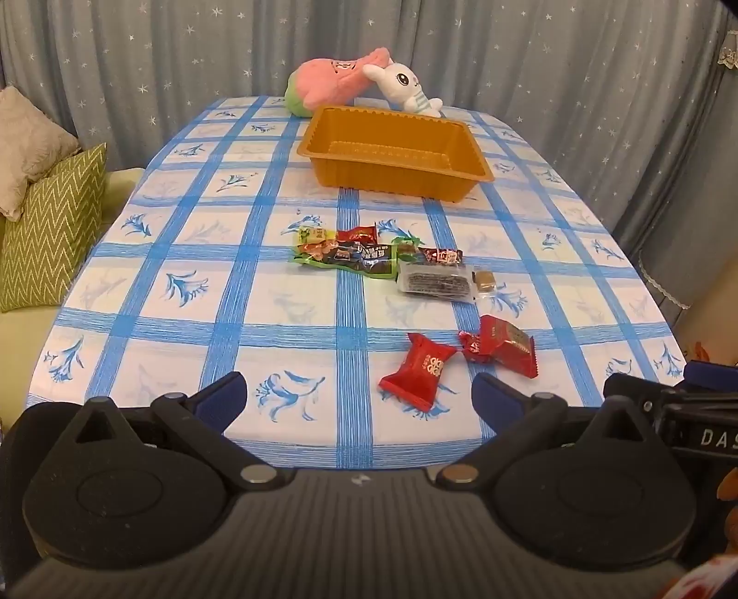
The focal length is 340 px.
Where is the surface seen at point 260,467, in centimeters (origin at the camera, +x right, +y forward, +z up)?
(-2.0, 6.1, -3.5)

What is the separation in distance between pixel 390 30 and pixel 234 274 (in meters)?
0.771

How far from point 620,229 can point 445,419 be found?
1.502 meters

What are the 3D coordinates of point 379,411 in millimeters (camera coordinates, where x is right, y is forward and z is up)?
(16, 269, -98)

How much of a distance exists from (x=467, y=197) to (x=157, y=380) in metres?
0.486

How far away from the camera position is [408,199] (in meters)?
0.488

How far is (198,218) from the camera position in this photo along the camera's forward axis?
41.9 centimetres

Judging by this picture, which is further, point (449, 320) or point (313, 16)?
point (313, 16)

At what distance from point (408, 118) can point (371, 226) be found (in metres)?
0.292

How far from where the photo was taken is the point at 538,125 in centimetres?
92.1

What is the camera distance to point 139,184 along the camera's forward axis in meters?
0.477

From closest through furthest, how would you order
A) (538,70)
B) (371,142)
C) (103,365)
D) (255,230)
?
1. (103,365)
2. (255,230)
3. (371,142)
4. (538,70)

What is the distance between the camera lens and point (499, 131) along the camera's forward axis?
77.0cm

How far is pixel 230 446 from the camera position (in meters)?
0.068

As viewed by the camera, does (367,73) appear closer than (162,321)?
No

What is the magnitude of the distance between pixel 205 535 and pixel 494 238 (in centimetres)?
46.9

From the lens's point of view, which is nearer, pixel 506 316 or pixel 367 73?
pixel 506 316

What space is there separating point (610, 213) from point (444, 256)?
1.208 metres

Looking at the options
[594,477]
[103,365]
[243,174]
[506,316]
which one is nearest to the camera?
[594,477]

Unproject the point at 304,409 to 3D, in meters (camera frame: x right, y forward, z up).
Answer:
(-0.045, 0.264, -0.095)

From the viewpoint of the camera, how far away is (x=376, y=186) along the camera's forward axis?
1.577 feet

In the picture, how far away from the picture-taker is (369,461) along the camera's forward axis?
0.241 metres

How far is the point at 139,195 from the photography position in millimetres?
447
